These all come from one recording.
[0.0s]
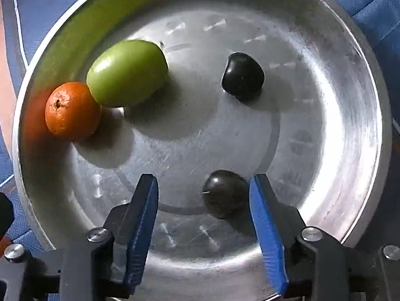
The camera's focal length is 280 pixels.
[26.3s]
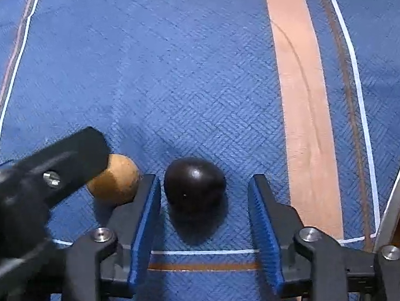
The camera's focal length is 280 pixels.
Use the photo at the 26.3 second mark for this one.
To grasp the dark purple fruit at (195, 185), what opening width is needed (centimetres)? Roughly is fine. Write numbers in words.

three centimetres

